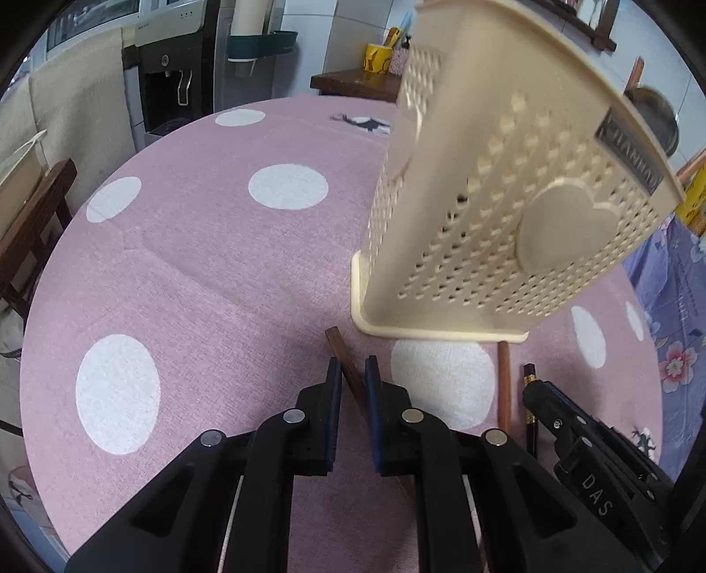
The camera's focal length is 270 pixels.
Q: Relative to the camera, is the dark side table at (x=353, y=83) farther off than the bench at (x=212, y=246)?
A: yep
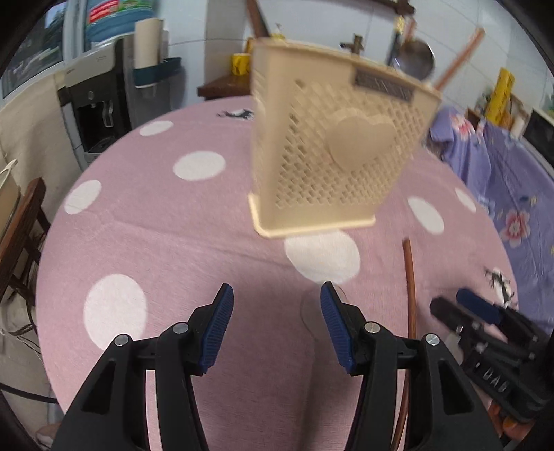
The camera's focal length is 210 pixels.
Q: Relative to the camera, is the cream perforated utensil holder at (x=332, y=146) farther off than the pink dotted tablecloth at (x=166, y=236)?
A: nope
